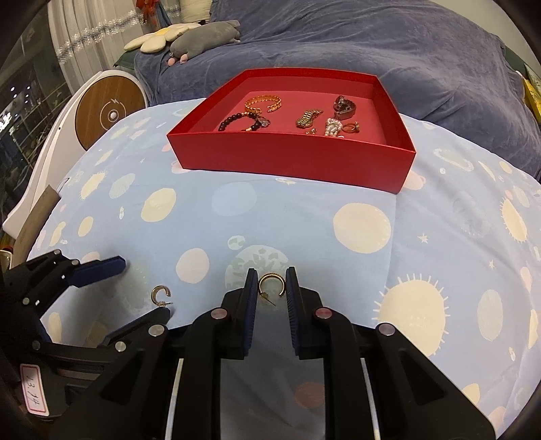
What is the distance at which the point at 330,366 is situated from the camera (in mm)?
50

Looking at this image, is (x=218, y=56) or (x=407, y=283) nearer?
(x=407, y=283)

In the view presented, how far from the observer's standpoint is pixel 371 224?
157 millimetres

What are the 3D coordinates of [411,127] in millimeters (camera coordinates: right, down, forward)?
(206, -135, 232)

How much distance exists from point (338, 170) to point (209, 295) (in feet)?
0.480

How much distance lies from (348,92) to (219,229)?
0.321 metres

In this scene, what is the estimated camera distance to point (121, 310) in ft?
0.438

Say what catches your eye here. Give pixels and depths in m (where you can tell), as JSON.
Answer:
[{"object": "gold hoop earring", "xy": [271, 283]}, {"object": "blue blanket", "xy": [338, 37]}, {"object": "round wooden disc", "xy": [110, 113], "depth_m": 0.712}]

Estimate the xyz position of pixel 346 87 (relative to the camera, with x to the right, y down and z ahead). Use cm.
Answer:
(13.2, -23.0, 29.4)

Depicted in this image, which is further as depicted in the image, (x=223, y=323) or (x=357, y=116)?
(x=357, y=116)

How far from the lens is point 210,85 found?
30.49 inches

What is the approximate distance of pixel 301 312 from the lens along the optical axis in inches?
3.16

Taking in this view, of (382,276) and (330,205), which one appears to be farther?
(330,205)

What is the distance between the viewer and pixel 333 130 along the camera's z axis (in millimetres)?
217

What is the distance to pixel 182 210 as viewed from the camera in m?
0.190

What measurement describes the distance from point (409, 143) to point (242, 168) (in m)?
0.161

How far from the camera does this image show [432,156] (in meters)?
0.191

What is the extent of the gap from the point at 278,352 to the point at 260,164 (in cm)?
15.9
